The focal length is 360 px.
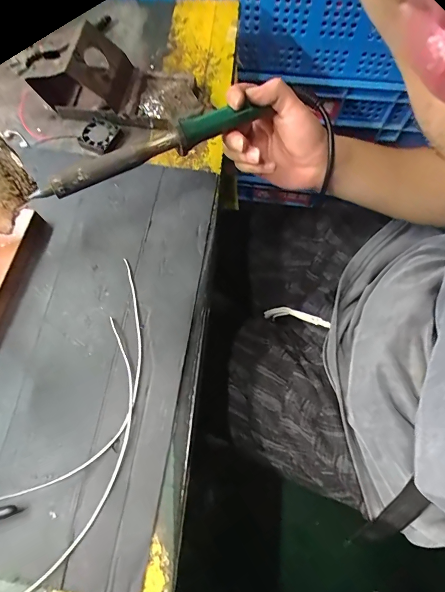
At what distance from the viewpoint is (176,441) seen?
12.86 inches

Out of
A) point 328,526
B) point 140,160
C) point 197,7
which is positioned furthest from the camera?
point 328,526

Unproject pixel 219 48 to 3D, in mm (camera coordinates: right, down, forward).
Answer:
(-4, -328, 482)

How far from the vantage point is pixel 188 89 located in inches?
17.23

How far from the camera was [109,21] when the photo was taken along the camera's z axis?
500 mm

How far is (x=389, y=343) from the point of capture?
1.167ft

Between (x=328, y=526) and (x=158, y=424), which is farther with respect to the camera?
(x=328, y=526)

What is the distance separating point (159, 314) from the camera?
360 mm

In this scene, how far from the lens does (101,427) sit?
1.085ft

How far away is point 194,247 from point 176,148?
99 mm

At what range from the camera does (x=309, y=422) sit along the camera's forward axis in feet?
1.30

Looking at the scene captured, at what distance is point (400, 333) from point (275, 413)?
16.2 centimetres

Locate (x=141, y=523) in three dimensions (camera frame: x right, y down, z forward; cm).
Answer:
(-6.7, 18.9, 30.3)

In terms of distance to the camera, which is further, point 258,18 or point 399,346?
point 258,18

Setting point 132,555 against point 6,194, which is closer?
point 132,555

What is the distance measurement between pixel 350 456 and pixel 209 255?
0.25 m

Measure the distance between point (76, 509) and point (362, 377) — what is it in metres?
0.29

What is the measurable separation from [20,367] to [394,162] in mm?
427

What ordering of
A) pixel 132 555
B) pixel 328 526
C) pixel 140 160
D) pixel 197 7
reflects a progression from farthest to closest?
pixel 328 526 > pixel 197 7 > pixel 140 160 > pixel 132 555

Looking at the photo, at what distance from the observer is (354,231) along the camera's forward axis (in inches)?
19.34

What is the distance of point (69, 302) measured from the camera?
36.6 centimetres

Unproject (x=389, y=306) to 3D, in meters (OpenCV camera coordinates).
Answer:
(0.174, 0.011, 0.380)

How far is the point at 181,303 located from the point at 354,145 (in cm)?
23.8
